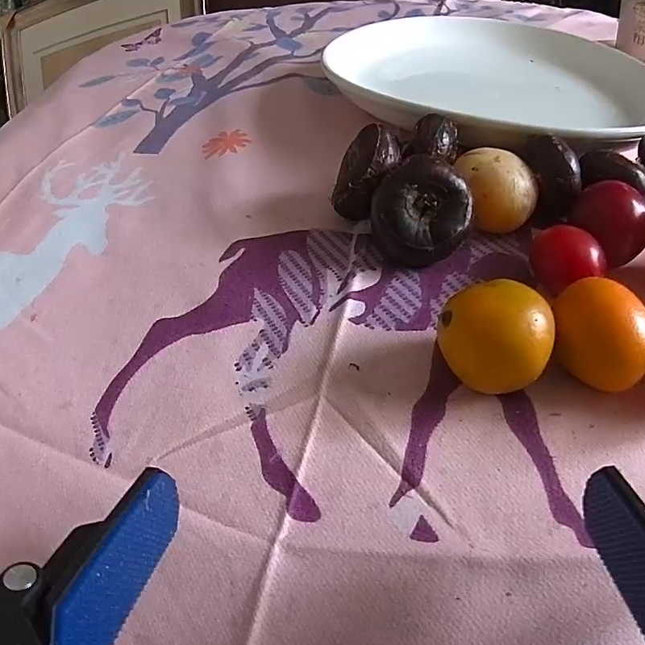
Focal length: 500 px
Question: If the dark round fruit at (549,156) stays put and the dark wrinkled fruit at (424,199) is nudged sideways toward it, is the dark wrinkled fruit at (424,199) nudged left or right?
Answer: right

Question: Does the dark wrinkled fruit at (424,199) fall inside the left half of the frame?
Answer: no

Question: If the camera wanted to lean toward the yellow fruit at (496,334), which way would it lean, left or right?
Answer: right

